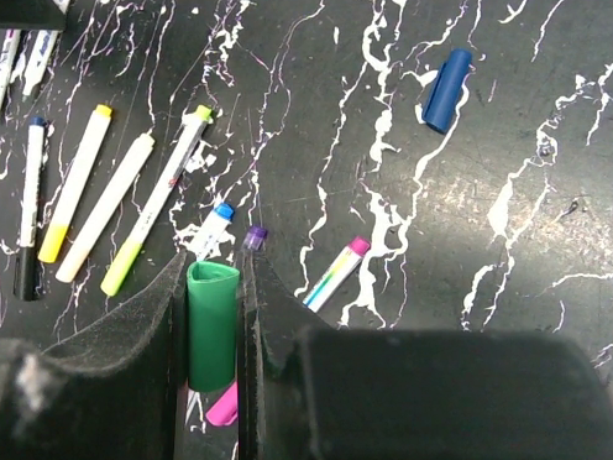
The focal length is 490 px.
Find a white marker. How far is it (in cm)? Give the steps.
Location: (140, 150)
Edge pixels: (61, 281), (149, 135)
Apparent span = √((149 − 61)² + (281 − 135)²) = 170 px
Physical span ≈ 12.4 cm
Depth = focal length × physical span ÷ apparent span = 490 × 12.4 ÷ 170 = 35.7 cm
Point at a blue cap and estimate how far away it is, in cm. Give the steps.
Location: (439, 106)
Edge pixels: (433, 129), (459, 49)
Apparent span = √((459 − 433)² + (129 − 49)²) = 84 px
Physical span ≈ 4.3 cm
Depth = focal length × physical span ÷ apparent span = 490 × 4.3 ÷ 84 = 25.1 cm
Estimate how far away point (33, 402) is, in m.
0.035
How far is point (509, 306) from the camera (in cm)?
23.5
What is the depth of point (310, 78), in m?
0.288
